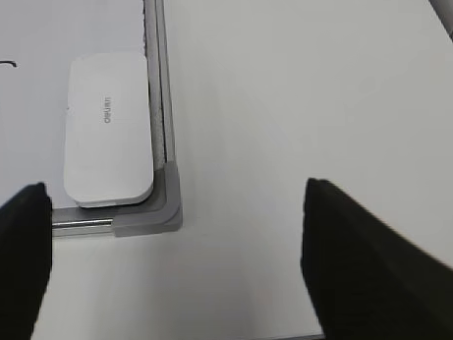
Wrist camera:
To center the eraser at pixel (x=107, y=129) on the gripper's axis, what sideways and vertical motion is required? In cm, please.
left: 4.5 cm, then down: 7.9 cm

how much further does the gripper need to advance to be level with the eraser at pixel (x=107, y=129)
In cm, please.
20.9 cm

